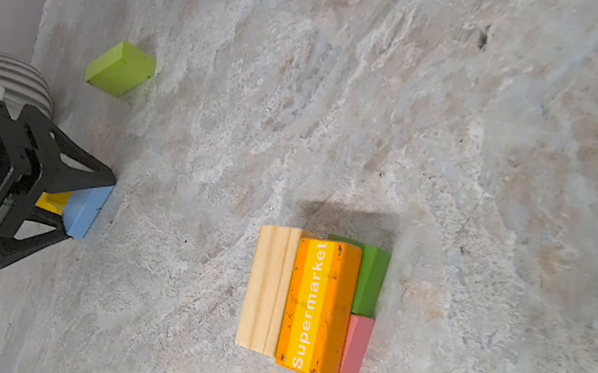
> checking depth order, the pink block or the surface at [119, 67] nearer the camera? Reply in plain English.
The pink block is nearer.
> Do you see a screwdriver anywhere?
No.
> camera distance: the surface at [49, 329] less than the surface at [93, 369]?
No.
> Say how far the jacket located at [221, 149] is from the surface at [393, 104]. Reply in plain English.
I can't see the jacket here.
> Depth reading at the surface at [140, 203]? Reply in plain English.
39.6 centimeters from the camera.
> Find a tan block and give the pixel.
[269, 289]
> Point to a green block, then give the depth in cm.
[372, 278], 22.3 centimeters
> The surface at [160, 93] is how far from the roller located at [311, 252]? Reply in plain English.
I don't see a roller.
> Less than 30 centimeters between the lens and the orange block?
Yes.
